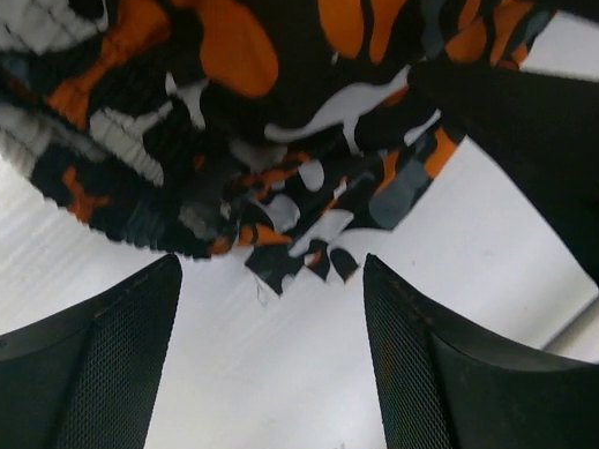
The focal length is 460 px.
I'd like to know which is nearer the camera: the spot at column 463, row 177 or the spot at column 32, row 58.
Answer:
spot at column 32, row 58
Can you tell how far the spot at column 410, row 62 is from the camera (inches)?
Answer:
5.5
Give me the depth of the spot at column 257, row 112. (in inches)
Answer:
5.1
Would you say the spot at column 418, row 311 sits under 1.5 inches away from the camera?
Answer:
No.
